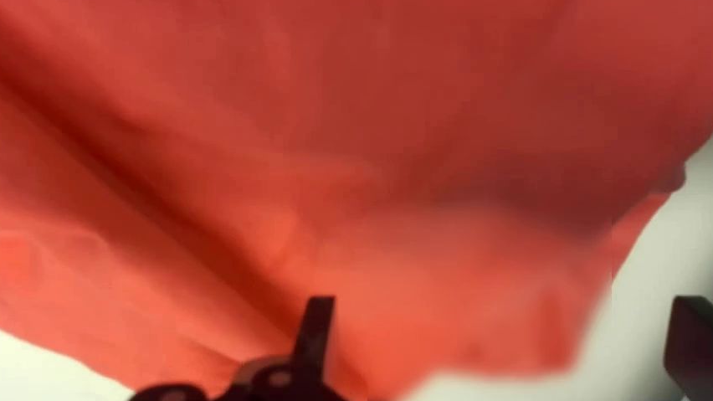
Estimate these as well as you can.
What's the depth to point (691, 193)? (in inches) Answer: 8.0 inches
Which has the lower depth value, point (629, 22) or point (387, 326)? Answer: point (629, 22)
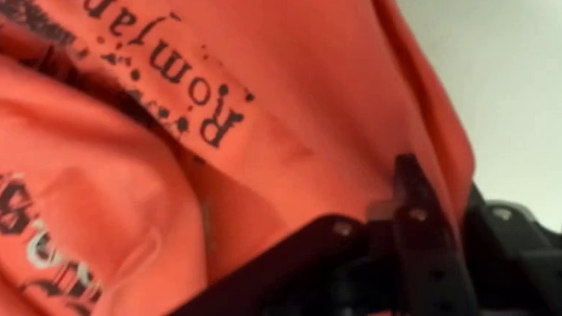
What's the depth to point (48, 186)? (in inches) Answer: 9.8 inches
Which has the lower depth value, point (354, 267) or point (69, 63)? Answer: point (354, 267)
